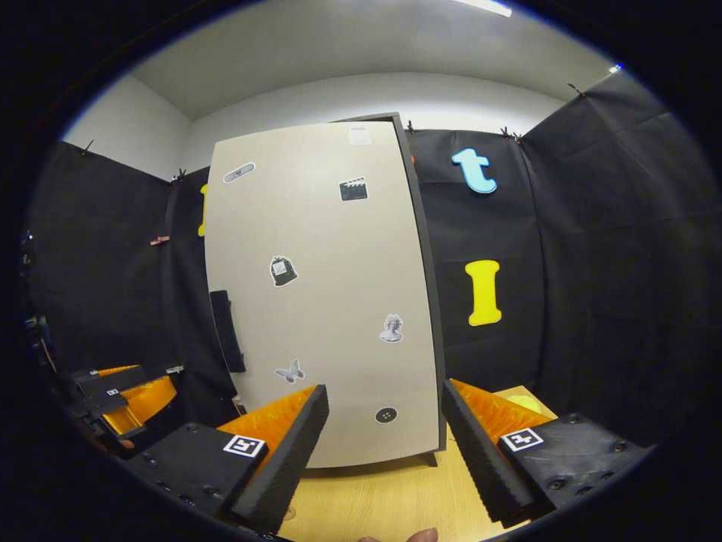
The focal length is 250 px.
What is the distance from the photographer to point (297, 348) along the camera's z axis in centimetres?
30.0

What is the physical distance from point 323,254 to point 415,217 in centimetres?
14.2

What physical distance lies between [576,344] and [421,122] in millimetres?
1255

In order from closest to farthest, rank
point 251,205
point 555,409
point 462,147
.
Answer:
point 251,205 → point 555,409 → point 462,147

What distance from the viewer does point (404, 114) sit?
3.124ft

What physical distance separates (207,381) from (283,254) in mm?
972

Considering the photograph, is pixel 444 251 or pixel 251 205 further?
pixel 444 251

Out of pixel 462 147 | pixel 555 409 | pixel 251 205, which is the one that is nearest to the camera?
pixel 251 205

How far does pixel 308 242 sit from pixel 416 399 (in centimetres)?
30.3

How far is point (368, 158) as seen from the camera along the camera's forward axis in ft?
1.086

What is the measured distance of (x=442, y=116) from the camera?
3.029 feet

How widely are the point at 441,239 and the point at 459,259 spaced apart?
10.4 centimetres

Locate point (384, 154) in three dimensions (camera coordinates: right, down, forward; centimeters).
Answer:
(3.4, -20.6, 33.4)

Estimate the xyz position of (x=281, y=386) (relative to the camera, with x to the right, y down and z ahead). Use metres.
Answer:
(-0.116, 0.183, 0.292)

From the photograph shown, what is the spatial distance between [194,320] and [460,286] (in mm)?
1088

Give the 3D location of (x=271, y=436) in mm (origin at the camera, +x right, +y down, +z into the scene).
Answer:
(-41, 81, 76)

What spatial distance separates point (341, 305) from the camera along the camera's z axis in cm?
31.1

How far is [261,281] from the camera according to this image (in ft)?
0.990

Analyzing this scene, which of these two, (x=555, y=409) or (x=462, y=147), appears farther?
(x=462, y=147)

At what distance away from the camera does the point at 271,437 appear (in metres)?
0.075

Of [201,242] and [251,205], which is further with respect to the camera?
[201,242]

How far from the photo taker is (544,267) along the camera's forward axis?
74.8 centimetres

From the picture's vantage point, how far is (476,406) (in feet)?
0.305
